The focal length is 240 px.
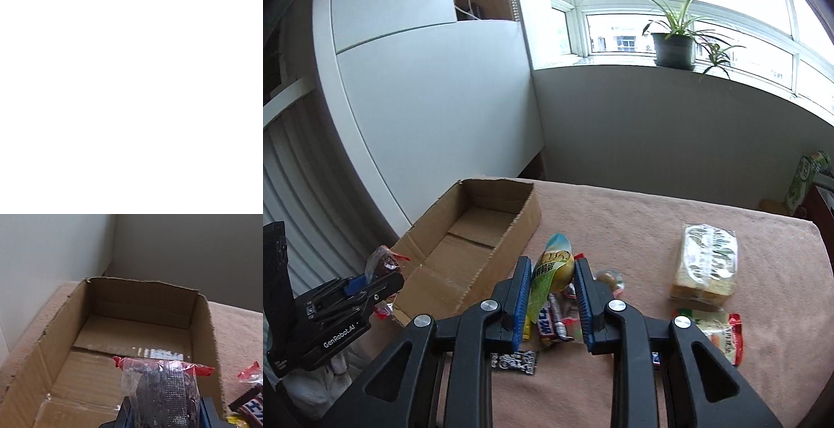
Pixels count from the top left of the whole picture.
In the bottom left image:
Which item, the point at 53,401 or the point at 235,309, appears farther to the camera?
the point at 235,309

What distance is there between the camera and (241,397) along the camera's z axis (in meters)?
0.228

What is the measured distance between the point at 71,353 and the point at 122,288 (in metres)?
0.116

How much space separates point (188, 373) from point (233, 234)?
2.466ft

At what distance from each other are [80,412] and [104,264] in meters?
0.596

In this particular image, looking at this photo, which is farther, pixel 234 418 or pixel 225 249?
pixel 225 249

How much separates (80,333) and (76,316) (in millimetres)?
25

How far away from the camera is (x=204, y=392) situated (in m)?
0.207

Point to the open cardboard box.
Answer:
[110, 351]

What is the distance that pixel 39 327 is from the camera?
1.086 ft

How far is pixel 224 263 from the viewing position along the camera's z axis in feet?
2.543

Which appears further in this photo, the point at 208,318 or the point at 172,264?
the point at 172,264

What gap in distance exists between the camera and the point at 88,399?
0.753ft

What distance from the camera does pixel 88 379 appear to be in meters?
0.251

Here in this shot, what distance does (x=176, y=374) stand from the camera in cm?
10.6

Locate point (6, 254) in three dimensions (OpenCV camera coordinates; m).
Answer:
(-0.154, -0.081, 0.250)

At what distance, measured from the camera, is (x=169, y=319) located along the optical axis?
0.338 metres

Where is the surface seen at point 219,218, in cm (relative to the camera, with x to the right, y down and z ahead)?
(27.6, -34.5, 69.4)
